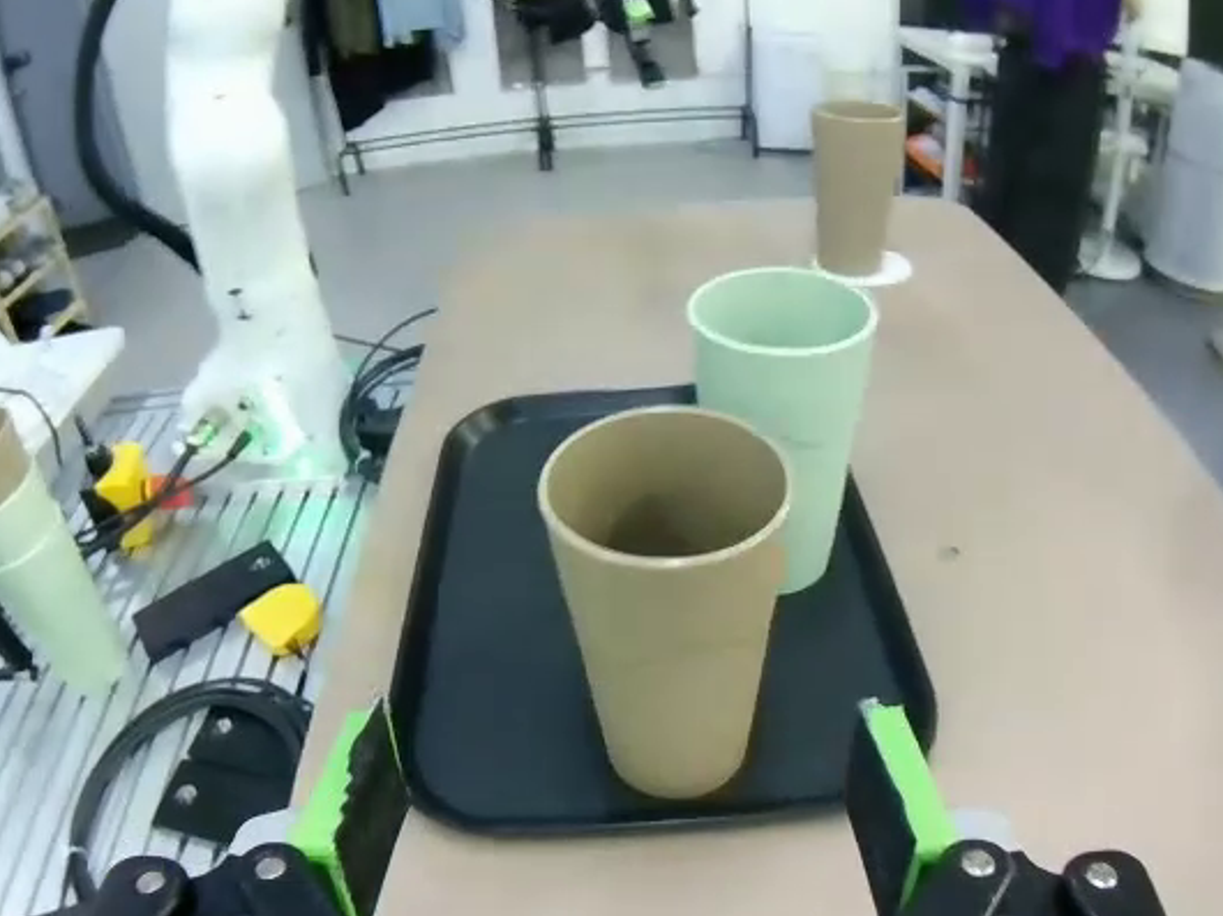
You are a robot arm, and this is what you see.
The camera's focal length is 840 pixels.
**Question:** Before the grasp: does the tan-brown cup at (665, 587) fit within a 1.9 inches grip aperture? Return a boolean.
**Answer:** false

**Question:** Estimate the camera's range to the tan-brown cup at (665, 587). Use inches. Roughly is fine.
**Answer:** 10 inches

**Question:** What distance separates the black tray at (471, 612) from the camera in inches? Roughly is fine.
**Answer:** 18 inches

